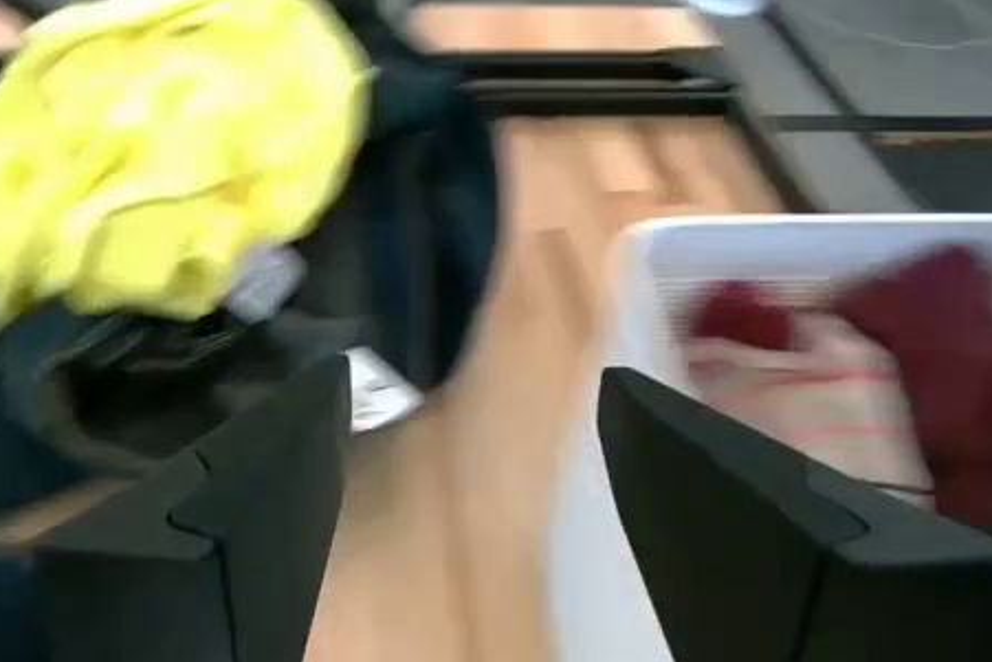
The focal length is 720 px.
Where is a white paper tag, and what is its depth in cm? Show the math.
Position in the image: (271, 265)
Opposite edges: (246, 321), (283, 247)
Apparent size = √((283 − 246)² + (321 − 247)²) = 83 px
Actual size ≈ 4.3 cm
Distance from the camera = focal length × actual size ÷ apparent size = 720 × 4.3 ÷ 83 = 37.3 cm
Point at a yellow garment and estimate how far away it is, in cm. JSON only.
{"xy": [150, 152], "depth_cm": 34.7}
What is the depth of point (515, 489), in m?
0.42
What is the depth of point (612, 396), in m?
0.10
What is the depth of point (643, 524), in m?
0.09
